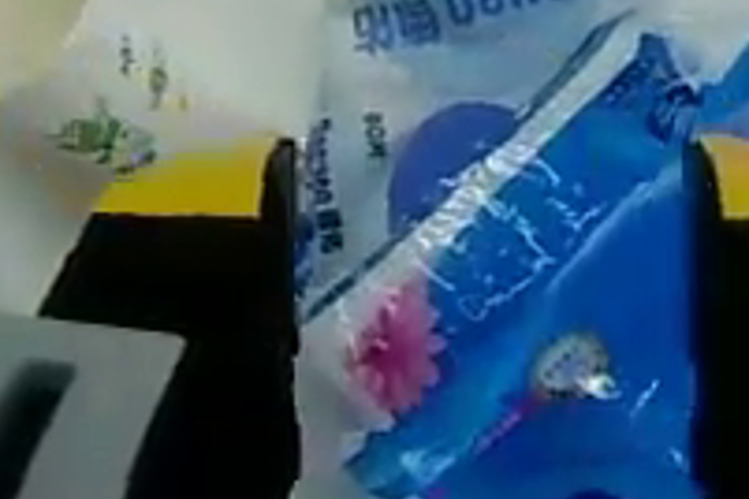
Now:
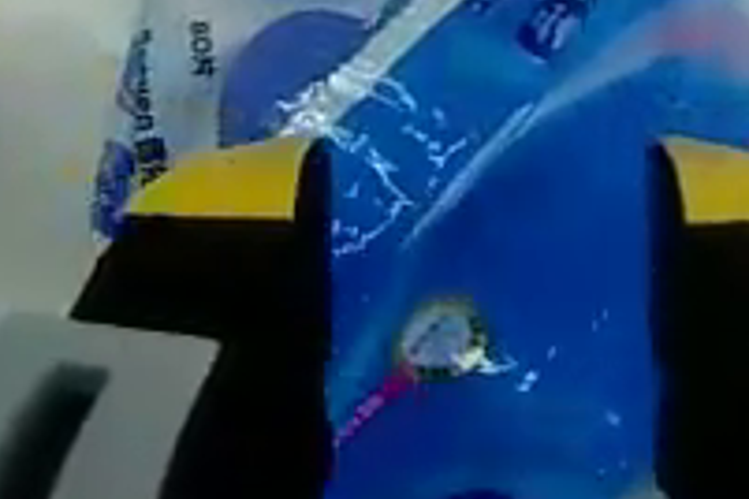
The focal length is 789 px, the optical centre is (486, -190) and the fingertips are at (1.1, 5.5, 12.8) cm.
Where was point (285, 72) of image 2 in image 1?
[447, 155]
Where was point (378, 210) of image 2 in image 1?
[523, 266]
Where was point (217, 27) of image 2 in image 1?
[389, 118]
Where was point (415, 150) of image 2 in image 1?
[556, 217]
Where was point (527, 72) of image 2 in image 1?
[650, 152]
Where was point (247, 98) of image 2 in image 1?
[414, 177]
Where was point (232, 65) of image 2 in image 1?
[402, 149]
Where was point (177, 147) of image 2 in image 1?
[350, 215]
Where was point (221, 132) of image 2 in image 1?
[392, 205]
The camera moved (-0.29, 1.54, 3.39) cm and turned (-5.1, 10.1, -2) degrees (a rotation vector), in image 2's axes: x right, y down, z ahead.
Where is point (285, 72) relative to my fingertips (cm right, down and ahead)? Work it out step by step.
Same point in image 1: (447, 155)
Lens distortion: too large to triangulate
Depth by eye ≈ 17.3 cm
Right of the camera ≈ -4.7 cm
Down from the camera ≈ 6.1 cm
From the fingertips = (right, down, depth) − fingertips = (-4.7, 6.1, 17.3) − (1.1, 5.5, 12.8) = (-5.8, 0.6, 4.5) cm
Would closing now pinch that exact spot? no
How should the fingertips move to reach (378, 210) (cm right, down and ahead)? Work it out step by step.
Same point in image 1: (523, 266)
Lens distortion: too large to triangulate
Depth by eye ≈ 13.7 cm
Right of the camera ≈ -2.1 cm
Down from the camera ≈ 7.7 cm
From the fingertips = (right, down, depth) − fingertips = (-2.1, 7.7, 13.7) − (1.1, 5.5, 12.8) = (-3.2, 2.2, 0.9) cm
Would closing now pinch that exact spot? no
